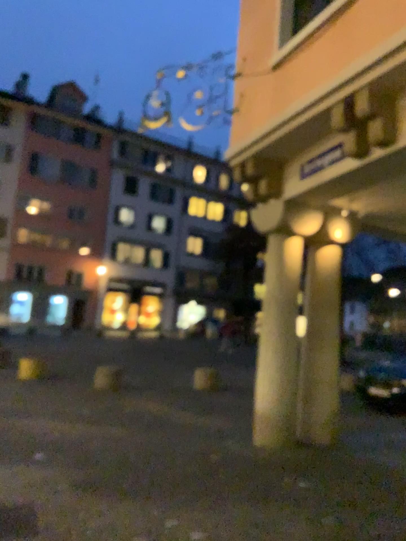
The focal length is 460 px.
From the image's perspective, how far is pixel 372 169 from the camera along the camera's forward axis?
14.4 feet

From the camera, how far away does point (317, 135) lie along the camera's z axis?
4777mm

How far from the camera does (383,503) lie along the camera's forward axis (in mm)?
3865

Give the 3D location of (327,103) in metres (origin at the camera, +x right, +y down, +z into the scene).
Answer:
(1.15, -1.47, 4.21)

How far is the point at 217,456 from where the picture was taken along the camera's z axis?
4.69 metres

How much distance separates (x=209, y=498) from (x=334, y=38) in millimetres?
4179

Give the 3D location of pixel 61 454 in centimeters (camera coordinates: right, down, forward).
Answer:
(-134, 181, 439)

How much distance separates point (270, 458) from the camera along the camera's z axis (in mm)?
4891

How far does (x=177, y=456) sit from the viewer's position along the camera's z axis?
454 cm

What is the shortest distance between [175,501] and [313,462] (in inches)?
81.1

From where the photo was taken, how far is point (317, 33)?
4.59 metres

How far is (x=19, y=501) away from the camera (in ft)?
10.9

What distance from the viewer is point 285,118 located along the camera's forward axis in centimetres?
492

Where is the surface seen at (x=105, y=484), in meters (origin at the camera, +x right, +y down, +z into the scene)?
(-0.77, 1.76, 3.70)
